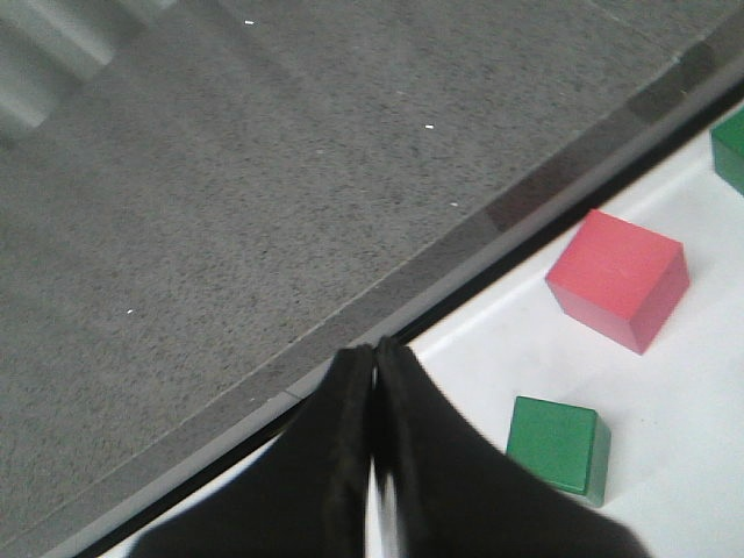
**Question:** In which horizontal direction must the pink cube at (619, 279) be translated to be centred in the frame?
A. left
B. right
**Answer:** A. left

**Question:** Check this for me: is the pink cube at (619, 279) wider than 0.13 m?
A. Yes
B. No
**Answer:** B. No

**Question:** What camera-frame translation would place the pink cube at (619, 279) exactly where the green cube at (559, 441) is (left/right, up/down, forward/back)?
A. left 0.042 m, down 0.095 m, back 0.016 m
B. right 0.042 m, up 0.095 m, back 0.016 m
C. right 0.042 m, down 0.095 m, back 0.016 m
D. left 0.042 m, up 0.095 m, back 0.016 m
**Answer:** A. left 0.042 m, down 0.095 m, back 0.016 m

